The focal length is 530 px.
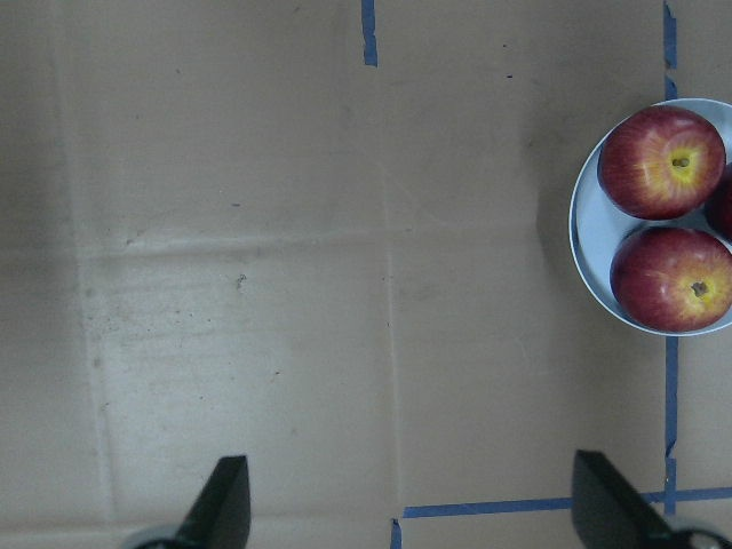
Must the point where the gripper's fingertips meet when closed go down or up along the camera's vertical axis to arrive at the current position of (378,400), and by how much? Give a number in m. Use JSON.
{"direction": "down", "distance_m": 0.045}

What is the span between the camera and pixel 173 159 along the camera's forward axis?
0.418m

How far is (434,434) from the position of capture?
0.441 meters

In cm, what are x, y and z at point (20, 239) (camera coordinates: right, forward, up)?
(-27.8, 42.3, 2.9)

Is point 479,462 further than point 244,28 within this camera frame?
Yes

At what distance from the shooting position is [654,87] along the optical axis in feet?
1.359

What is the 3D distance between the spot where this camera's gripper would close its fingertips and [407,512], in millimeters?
322

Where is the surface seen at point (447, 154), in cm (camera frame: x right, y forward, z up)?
(6.3, 41.9, 9.6)

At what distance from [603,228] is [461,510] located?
261mm

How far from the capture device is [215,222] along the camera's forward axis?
423 millimetres

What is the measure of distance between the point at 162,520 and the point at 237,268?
224 millimetres

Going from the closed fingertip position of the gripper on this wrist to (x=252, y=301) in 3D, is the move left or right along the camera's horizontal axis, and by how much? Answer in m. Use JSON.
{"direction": "left", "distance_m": 0.105}

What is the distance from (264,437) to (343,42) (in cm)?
32.3

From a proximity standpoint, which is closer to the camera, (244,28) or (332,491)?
(244,28)

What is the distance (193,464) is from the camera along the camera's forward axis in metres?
0.442

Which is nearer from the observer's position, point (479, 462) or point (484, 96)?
point (484, 96)

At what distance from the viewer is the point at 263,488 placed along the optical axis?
445 mm

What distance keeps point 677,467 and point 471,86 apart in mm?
359

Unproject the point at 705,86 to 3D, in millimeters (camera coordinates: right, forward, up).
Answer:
(265, 414, 149)

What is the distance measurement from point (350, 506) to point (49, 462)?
253 mm

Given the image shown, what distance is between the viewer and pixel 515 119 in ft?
1.367

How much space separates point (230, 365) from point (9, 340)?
0.181 metres

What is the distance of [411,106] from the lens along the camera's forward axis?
0.416 m

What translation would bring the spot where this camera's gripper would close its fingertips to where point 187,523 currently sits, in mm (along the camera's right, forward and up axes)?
(-51, -47, 5)

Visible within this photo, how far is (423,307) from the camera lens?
43.1cm
